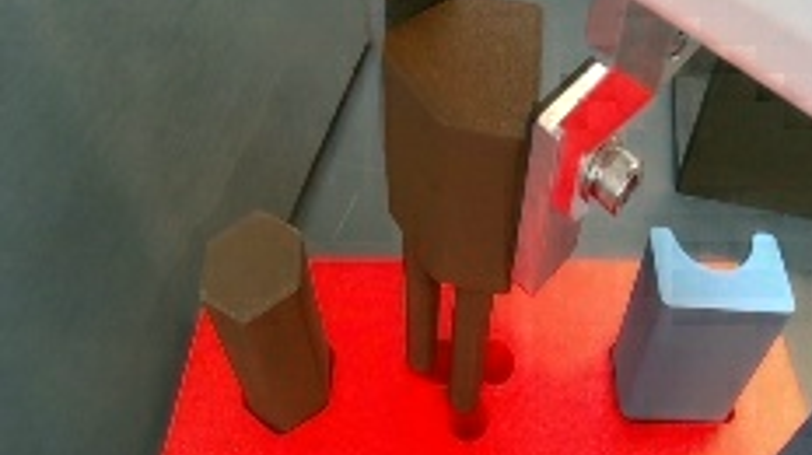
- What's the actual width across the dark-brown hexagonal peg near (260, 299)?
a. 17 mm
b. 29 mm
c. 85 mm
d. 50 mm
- b.
